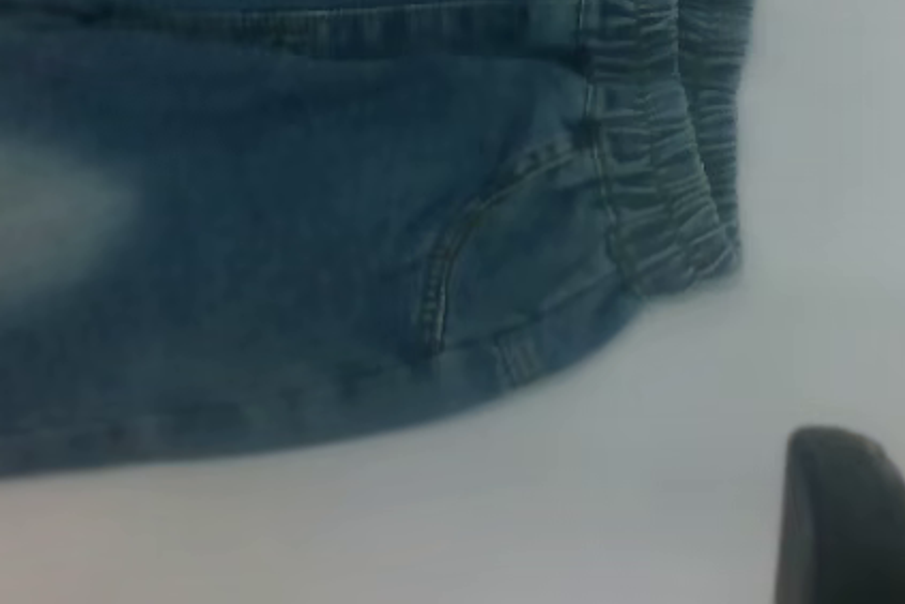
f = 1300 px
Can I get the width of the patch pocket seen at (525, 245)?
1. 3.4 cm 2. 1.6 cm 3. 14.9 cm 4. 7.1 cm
4. 7.1 cm
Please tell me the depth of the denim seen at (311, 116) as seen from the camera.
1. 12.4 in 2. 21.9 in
2. 21.9 in
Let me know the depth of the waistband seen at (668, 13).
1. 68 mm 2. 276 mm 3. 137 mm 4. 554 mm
4. 554 mm
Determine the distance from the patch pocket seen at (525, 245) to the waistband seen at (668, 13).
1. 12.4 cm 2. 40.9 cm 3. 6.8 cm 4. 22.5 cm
1. 12.4 cm
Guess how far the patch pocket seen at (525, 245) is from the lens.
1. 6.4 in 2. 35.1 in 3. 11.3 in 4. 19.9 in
4. 19.9 in
